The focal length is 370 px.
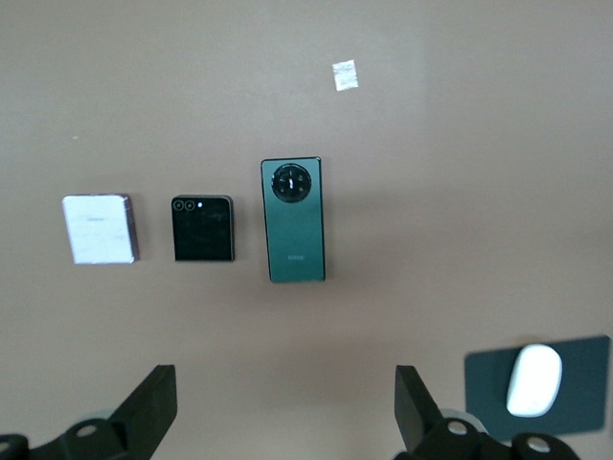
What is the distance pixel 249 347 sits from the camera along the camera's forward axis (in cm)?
51.2

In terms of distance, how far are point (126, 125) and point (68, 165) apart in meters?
0.090

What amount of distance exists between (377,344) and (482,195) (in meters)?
0.241

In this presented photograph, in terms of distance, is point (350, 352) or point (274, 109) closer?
point (274, 109)

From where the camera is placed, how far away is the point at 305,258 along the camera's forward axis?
1.527ft

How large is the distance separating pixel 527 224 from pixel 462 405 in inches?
10.99

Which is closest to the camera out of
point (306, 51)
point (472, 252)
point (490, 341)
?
point (306, 51)

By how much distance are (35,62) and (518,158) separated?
0.574m

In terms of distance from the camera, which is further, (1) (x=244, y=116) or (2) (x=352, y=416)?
(2) (x=352, y=416)

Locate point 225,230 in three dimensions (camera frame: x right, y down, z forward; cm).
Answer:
(-10.3, -0.5, 45.6)

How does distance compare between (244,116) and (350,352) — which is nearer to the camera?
(244,116)

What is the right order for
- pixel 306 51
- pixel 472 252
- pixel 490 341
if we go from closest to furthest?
pixel 306 51, pixel 472 252, pixel 490 341

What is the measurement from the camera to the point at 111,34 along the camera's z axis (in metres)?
0.408

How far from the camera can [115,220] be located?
44.6 cm

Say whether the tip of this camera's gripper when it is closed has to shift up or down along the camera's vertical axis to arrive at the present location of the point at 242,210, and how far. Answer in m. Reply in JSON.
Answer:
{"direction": "up", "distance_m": 0.092}

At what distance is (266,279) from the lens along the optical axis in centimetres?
48.9

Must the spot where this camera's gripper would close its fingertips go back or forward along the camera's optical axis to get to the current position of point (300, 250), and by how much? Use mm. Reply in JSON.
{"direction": "forward", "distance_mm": 299}

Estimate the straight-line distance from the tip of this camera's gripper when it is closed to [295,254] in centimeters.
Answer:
30.3

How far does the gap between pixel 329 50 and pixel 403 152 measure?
145 mm

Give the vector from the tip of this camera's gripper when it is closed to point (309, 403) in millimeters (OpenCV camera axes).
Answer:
(11, 184, 373)

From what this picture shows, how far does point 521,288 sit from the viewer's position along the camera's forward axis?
0.496 meters

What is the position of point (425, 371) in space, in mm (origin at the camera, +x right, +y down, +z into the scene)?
(165, 195, 526)

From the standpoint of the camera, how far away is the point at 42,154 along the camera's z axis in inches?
17.41

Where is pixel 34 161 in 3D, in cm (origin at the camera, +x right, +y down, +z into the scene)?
(-33.3, -8.8, 44.4)

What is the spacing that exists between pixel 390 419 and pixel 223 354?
264 mm

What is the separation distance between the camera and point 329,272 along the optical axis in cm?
48.7

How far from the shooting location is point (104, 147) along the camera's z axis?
0.441m
